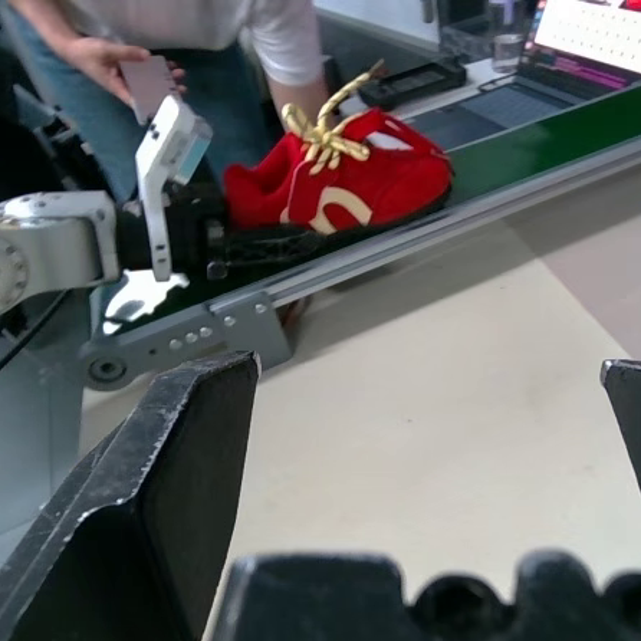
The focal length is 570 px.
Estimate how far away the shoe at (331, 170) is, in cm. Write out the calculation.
Real span ≈ 15.3 cm
Edge pixels: (231, 212), (418, 135)
Span in pixels = √((418 - 231)² + (212 - 135)²) = 202 px
Depth = focal length · real span / span in pixels = 570 · 15.3 / 202 = 43.2 cm
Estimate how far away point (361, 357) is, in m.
0.40
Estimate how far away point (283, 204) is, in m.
0.43
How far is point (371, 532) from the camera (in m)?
0.31
